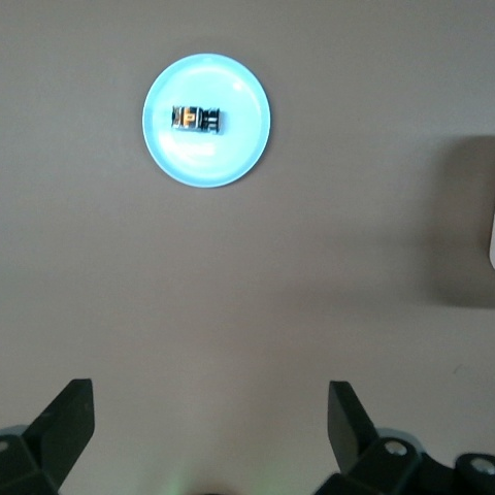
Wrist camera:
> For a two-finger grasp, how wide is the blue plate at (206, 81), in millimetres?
Approximately 184 millimetres.
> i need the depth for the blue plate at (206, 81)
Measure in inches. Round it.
About 23 inches from the camera.
